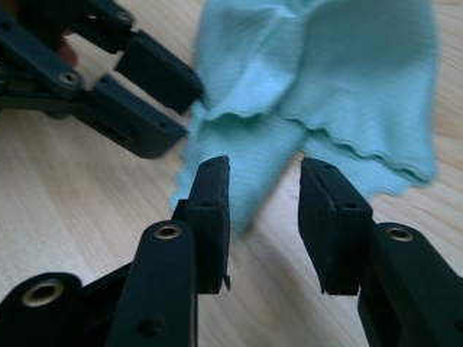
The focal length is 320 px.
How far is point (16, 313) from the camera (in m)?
0.05
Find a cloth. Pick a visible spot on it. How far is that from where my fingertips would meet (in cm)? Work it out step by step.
Where the fingertips would meet: pixel (264, 191), depth ≈ 11.2 cm
Cloth: pixel (316, 68), depth ≈ 15.7 cm
Forward = object depth - fingertip depth = 15.7 - 11.2 = 4.5 cm
Right of the fingertips ≈ 2.9 cm
Down from the fingertips ≈ -5.9 cm
Distance = √(forward² + right² + down²) = √(4.5² + 2.9² + (-5.9)²) = 8.0 cm
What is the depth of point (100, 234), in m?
0.14
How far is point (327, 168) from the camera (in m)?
0.09
